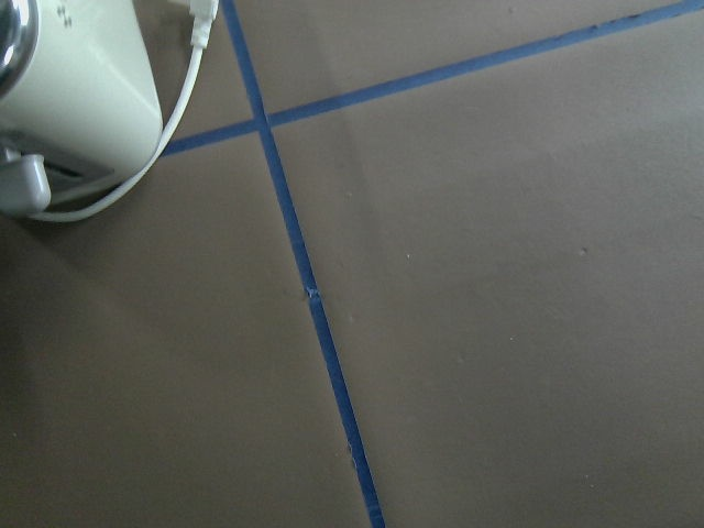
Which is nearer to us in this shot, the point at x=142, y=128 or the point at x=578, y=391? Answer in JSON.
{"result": "point at x=142, y=128"}
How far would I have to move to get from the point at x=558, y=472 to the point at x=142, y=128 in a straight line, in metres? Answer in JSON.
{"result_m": 0.380}
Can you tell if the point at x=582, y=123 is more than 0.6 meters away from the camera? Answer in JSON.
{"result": false}
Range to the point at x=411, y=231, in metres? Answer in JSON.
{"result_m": 0.382}
